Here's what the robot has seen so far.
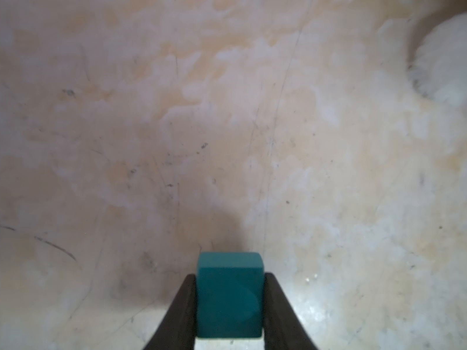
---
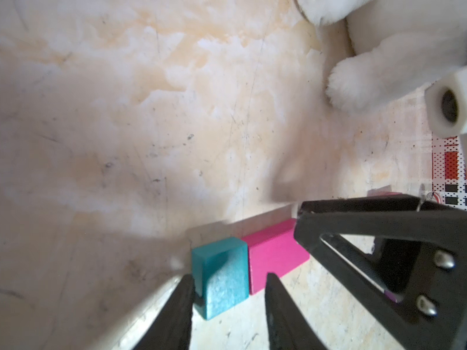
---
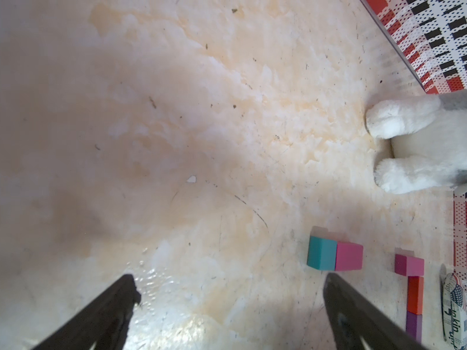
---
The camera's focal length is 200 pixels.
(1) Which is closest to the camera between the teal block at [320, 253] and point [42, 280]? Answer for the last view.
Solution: point [42, 280]
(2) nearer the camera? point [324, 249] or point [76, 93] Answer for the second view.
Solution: point [76, 93]
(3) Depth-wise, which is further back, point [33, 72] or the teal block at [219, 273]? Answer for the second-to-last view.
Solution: teal block at [219, 273]
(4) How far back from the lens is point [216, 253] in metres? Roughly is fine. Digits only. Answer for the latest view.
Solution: 0.16
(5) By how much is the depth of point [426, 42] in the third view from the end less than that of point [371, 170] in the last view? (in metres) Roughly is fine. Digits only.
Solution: 0.18
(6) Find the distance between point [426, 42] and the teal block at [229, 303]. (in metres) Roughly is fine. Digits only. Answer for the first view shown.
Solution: 0.18
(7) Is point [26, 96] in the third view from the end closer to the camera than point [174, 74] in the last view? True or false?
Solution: true
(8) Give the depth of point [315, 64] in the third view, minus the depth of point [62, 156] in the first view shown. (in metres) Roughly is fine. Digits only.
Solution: 0.14
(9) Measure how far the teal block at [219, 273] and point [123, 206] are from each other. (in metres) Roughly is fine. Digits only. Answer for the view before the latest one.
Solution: 0.06
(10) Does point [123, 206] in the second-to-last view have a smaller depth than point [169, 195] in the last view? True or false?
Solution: true
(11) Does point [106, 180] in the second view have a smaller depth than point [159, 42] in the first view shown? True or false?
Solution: true
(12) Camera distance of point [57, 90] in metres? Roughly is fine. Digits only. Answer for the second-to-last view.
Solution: 0.07
